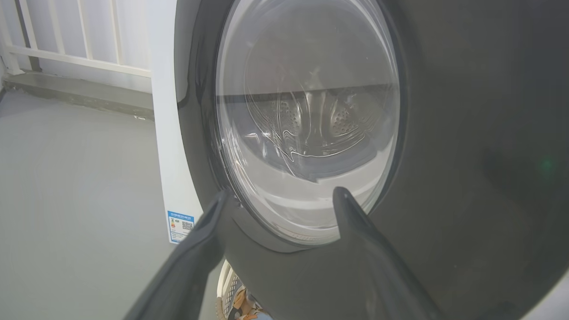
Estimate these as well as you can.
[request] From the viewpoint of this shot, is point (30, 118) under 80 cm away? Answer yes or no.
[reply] No
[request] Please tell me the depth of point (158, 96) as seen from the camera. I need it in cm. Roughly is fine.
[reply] I'd say 44 cm.
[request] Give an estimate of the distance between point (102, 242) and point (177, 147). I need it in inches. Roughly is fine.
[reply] 15 in or so.
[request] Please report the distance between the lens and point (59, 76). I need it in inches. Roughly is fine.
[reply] Estimated at 58 in.
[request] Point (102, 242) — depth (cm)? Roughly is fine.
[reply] I'd say 62 cm.
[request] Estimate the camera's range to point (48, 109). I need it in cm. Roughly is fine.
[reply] Roughly 127 cm from the viewpoint.
